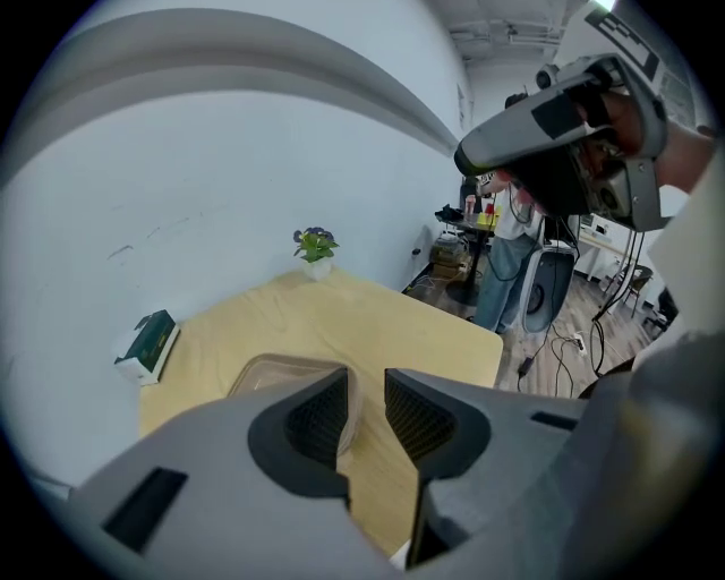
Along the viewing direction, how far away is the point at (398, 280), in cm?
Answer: Maybe 136.2 centimeters.
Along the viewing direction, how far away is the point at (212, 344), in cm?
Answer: Maybe 27.2 centimeters.
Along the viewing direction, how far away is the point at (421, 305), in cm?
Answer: Maybe 37.0 centimeters.
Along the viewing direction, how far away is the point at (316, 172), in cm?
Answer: Maybe 54.2 centimeters.
